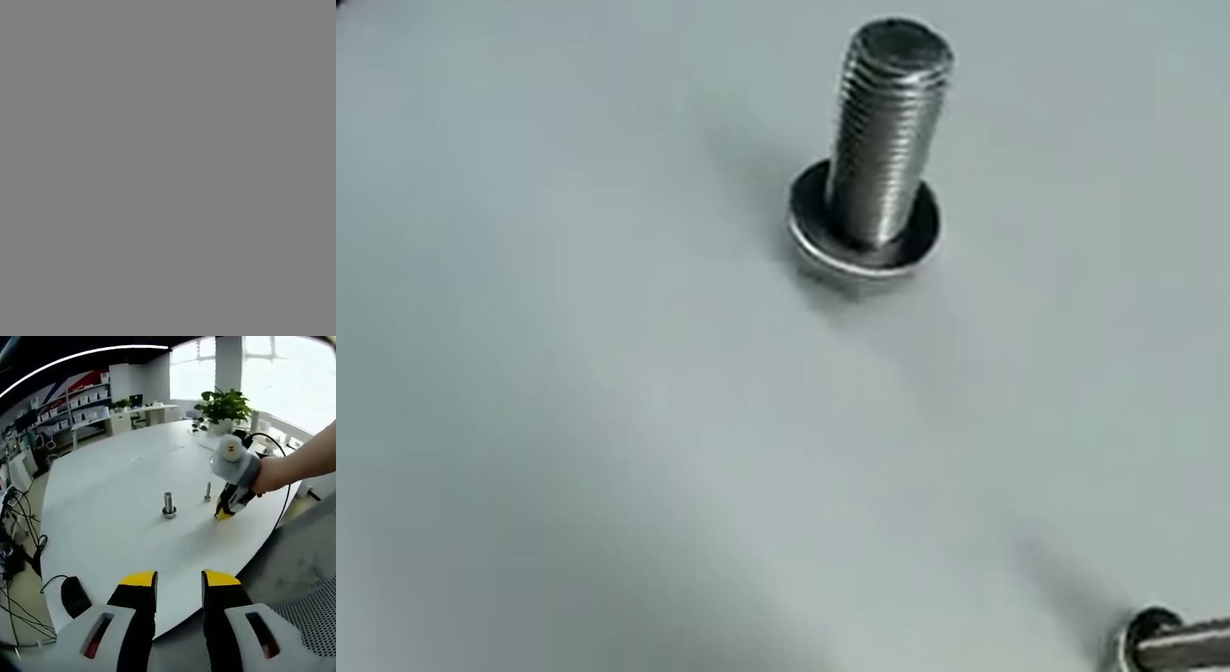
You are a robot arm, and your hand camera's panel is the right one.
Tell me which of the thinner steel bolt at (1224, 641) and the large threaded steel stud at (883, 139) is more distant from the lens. The large threaded steel stud.
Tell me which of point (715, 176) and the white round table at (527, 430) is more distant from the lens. Point (715, 176).
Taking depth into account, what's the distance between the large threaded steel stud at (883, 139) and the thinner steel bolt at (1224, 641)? 11.3 cm.
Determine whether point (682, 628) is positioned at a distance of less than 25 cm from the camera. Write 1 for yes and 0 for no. 1
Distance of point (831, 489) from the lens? 14.6 cm.
